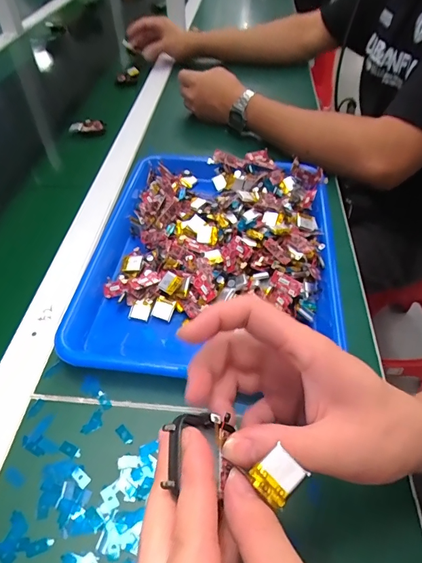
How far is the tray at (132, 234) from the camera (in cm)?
42.8
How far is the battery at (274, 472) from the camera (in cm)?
17.5
